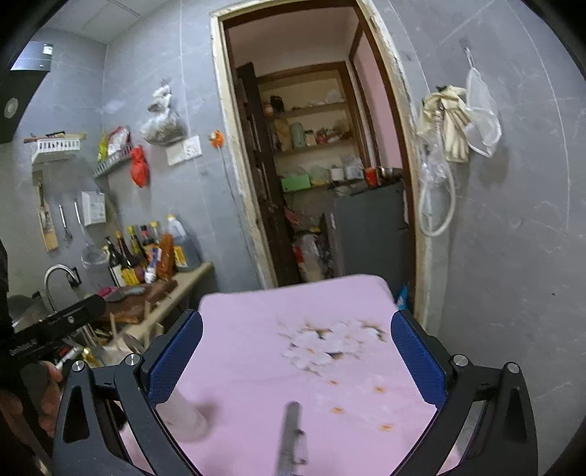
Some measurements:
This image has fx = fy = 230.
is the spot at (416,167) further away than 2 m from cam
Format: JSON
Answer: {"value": false}
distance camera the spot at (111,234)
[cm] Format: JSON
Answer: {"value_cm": 86.2}
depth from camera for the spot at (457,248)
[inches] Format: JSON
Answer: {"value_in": 30.0}
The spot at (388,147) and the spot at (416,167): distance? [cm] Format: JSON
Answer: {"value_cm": 79.3}
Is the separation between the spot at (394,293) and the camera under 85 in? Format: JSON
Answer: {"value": true}
